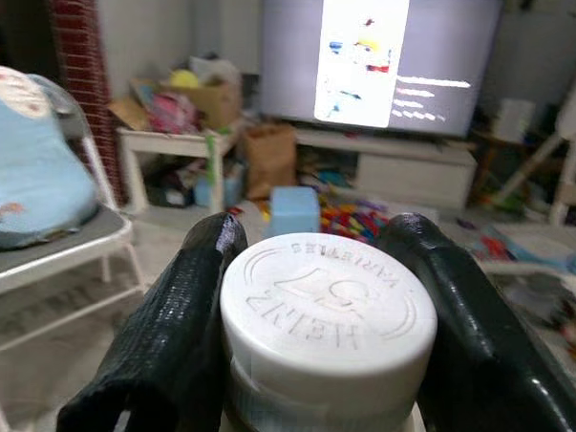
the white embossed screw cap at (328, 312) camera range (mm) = 63
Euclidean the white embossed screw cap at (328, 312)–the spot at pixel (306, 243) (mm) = 19
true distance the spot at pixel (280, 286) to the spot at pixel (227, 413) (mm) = 32
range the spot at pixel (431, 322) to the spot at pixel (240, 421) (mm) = 40
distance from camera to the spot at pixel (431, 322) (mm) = 64
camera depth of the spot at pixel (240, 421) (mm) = 73
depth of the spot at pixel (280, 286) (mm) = 67
